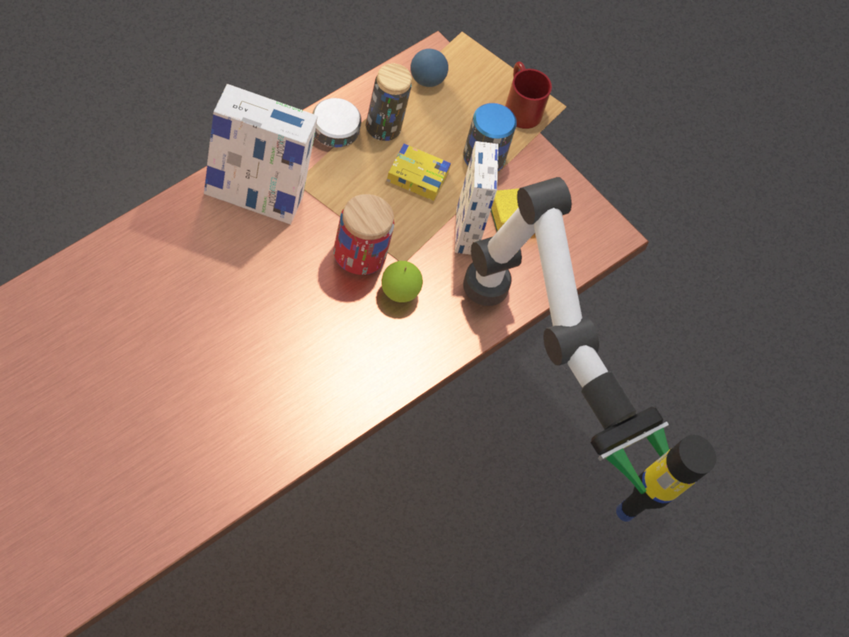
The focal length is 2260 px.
Distance of the ball near (429, 67) from the lens? [m] 3.88 m
Distance of the mug near (528, 95) from the lens? [m] 3.94 m
Distance of the jar near (388, 102) from the lens? [m] 3.76 m
Distance of the surface at (253, 196) from the lens? [m] 3.70 m
Distance of the box near (259, 153) from the lens? [m] 3.61 m
Distance of the surface at (749, 168) from the lens? [m] 4.77 m
